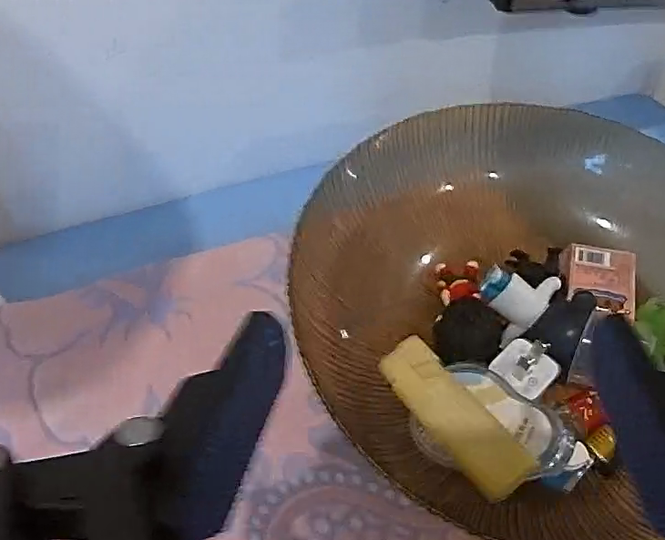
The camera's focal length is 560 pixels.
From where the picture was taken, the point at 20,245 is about 34 cm away.
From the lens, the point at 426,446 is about 23 cm away.
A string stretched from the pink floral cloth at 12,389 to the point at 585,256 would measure 32 cm.
